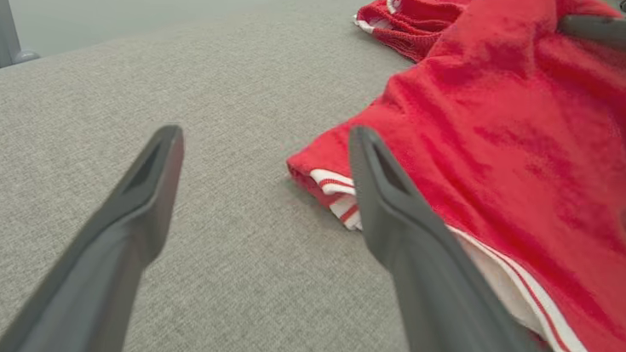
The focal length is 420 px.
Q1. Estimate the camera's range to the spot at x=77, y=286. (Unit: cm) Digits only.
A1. 6.2

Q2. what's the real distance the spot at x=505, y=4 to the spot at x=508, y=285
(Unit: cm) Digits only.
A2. 17.4

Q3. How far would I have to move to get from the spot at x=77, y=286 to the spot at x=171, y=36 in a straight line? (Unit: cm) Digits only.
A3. 40.0

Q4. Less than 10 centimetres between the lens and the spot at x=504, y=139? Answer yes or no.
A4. No

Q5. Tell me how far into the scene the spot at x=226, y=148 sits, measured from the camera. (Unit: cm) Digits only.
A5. 26.5

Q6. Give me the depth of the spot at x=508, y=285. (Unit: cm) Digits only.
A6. 21.5

